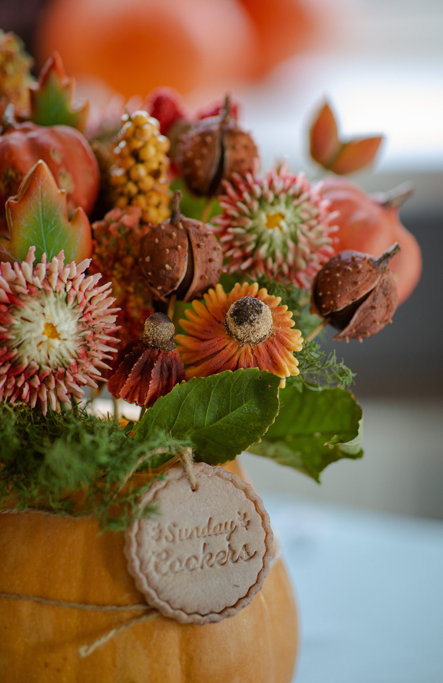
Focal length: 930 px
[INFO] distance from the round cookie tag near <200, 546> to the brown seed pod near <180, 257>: 10.0 cm
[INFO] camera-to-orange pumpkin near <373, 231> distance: 38.8 cm
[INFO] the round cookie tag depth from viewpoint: 31.9 cm
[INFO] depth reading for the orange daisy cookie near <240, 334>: 31.1 cm
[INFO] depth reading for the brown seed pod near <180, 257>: 32.1 cm
